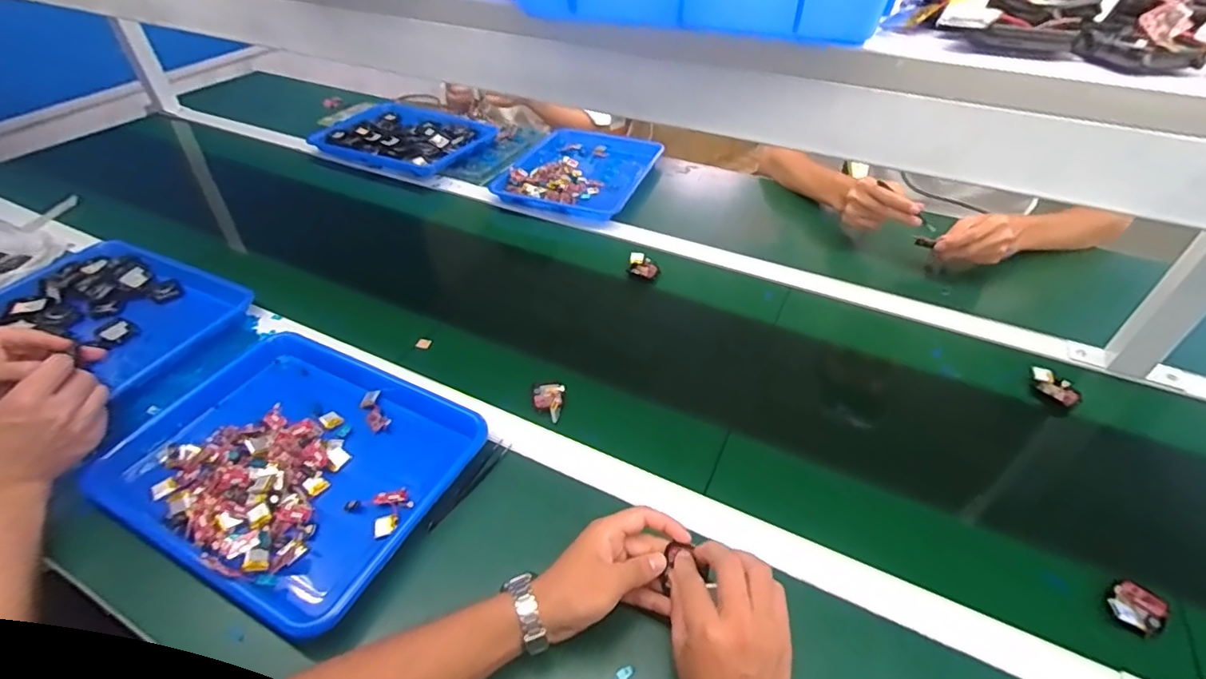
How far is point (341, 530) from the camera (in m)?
0.551
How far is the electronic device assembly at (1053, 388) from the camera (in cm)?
67.8
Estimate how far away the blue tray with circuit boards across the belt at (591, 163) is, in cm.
110.9
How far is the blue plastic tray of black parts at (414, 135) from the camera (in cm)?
118.4
